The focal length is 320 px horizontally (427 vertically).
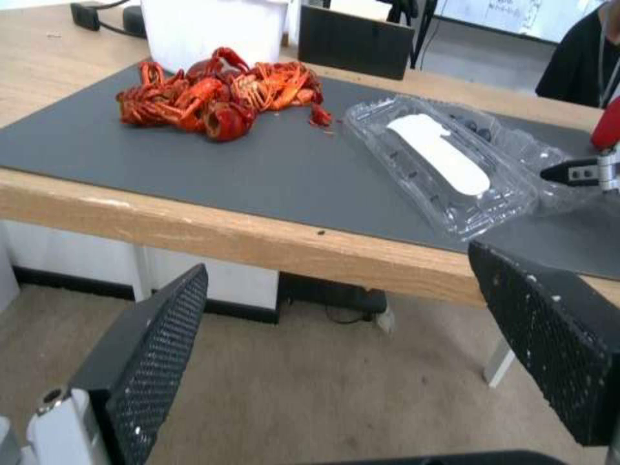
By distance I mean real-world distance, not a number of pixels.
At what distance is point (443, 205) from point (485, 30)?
2874mm

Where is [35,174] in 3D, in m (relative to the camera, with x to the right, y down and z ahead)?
(-0.199, -0.033, 0.224)

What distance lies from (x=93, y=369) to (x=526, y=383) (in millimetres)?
1473

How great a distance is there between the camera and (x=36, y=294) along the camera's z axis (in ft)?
3.739

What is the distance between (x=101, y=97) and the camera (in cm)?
33.8

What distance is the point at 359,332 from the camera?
1221 millimetres

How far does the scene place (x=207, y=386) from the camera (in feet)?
3.213

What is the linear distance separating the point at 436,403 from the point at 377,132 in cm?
95.5

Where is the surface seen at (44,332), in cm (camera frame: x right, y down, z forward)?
(-89.5, 24.6, 104.4)

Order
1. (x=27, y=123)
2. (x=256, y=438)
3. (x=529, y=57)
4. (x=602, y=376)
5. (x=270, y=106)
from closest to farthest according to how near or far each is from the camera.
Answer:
(x=602, y=376) → (x=27, y=123) → (x=270, y=106) → (x=256, y=438) → (x=529, y=57)

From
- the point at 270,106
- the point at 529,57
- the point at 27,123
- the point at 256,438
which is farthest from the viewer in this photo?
the point at 529,57

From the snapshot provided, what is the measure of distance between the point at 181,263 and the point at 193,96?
90.0 cm

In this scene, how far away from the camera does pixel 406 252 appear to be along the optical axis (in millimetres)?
230

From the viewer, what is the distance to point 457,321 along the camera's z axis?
1348 millimetres

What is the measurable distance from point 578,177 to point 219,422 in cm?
92.4

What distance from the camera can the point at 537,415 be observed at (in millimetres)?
1100

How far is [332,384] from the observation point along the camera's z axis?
41.44 inches

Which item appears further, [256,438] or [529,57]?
[529,57]

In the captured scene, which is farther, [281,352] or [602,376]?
[281,352]

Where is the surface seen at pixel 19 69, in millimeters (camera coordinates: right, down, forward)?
(-344, -148, 367)

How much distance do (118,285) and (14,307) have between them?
34.2cm

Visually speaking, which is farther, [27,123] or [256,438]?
[256,438]

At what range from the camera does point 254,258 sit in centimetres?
22.5
